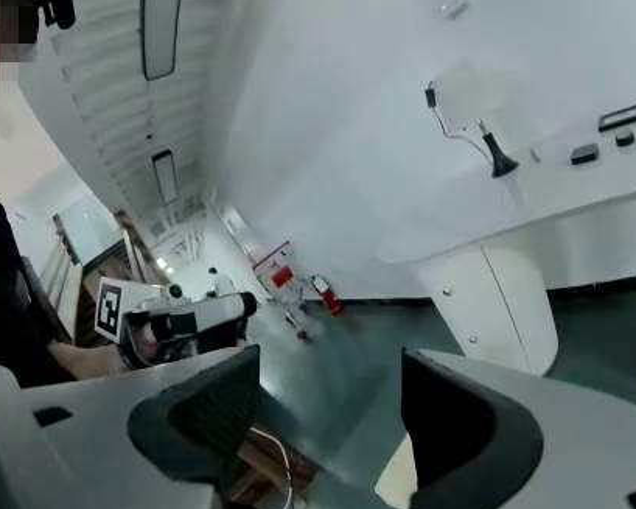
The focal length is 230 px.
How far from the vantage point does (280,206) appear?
215.9cm

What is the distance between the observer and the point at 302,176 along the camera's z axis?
168.7cm

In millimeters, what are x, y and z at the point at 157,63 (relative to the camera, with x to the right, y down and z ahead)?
(-993, -1131, 1010)

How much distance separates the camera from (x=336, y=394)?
148.3 cm

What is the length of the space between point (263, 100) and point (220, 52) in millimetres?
673

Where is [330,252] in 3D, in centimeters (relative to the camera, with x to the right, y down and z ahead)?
(10.7, -1.3, 201.2)

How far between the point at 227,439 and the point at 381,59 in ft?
3.96

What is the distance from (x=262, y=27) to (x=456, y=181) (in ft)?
4.80

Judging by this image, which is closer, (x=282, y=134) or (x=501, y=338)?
(x=501, y=338)

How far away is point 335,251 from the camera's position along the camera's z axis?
1941 mm

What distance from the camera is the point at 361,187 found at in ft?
4.43

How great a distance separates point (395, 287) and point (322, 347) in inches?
35.24

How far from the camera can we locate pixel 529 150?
1.899 ft

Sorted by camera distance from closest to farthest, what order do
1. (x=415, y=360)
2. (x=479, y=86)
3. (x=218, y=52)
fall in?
1. (x=415, y=360)
2. (x=479, y=86)
3. (x=218, y=52)

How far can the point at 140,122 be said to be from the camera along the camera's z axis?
5.561ft

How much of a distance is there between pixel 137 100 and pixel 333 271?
228.9 cm

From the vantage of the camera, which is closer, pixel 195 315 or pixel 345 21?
pixel 195 315

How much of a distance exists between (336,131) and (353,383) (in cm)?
158.9

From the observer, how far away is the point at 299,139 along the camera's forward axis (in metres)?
1.47

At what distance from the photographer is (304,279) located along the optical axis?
268.9 cm

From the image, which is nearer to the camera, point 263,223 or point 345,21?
point 345,21

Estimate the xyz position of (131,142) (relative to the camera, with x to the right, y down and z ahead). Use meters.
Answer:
(-1.839, -1.055, 1.818)

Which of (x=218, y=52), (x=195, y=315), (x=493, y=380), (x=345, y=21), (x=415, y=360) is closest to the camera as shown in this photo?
(x=493, y=380)
